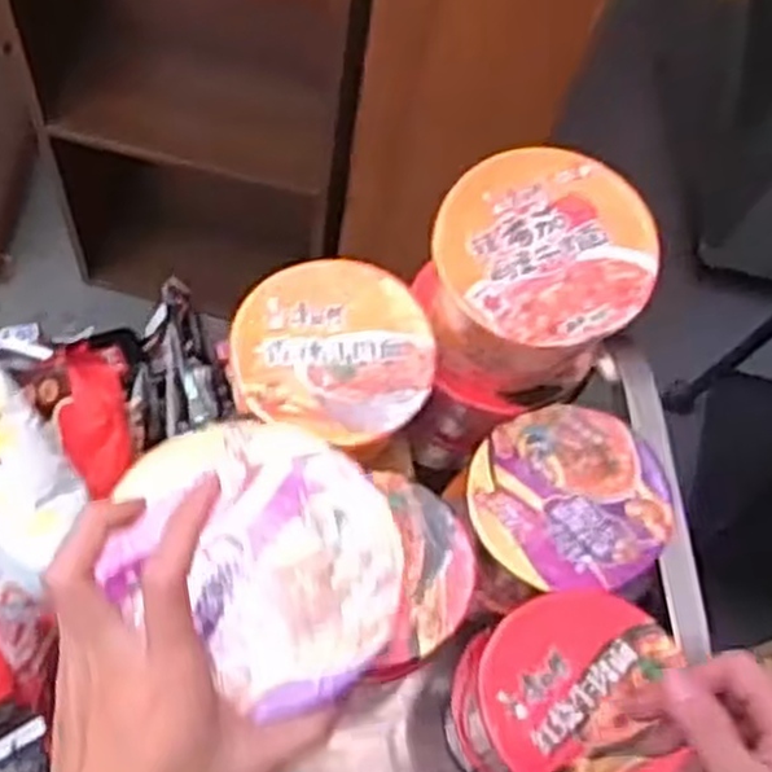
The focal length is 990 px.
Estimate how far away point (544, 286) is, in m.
0.582
